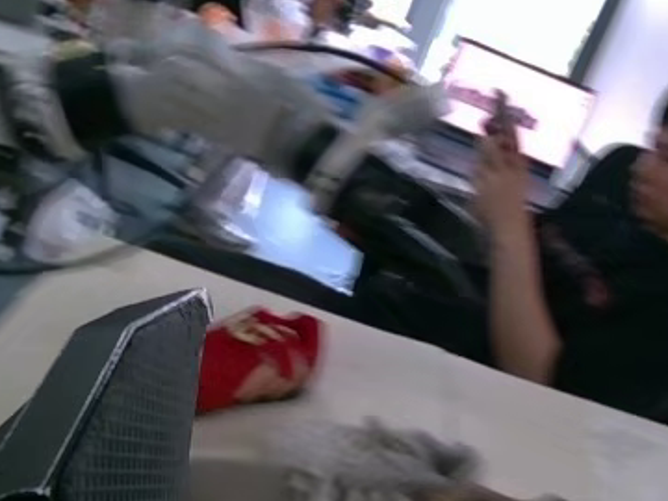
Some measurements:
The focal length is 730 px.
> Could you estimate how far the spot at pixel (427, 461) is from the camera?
About 510 millimeters
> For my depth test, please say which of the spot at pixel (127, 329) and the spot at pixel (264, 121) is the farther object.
The spot at pixel (264, 121)
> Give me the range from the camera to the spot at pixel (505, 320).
About 946 millimeters
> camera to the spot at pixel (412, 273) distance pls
About 442 millimeters
